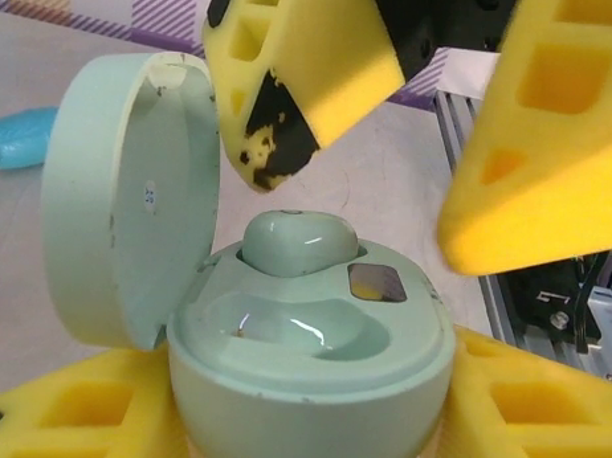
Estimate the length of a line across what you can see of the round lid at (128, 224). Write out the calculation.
Actual size ≈ 3.5 cm
Endpoints: (123, 346), (136, 54)
Apparent size = √((136 − 123)² + (346 − 54)²) = 292 px
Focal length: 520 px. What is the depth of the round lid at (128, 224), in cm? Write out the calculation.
Depth = focal length × actual size / apparent size = 520 × 3.5 / 292 = 6.2 cm
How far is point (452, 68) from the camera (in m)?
0.72
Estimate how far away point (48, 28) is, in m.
0.64
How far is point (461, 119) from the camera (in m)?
0.68
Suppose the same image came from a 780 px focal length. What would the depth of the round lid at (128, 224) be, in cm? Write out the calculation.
Depth = focal length × actual size / apparent size = 780 × 3.5 / 292 = 9.3 cm
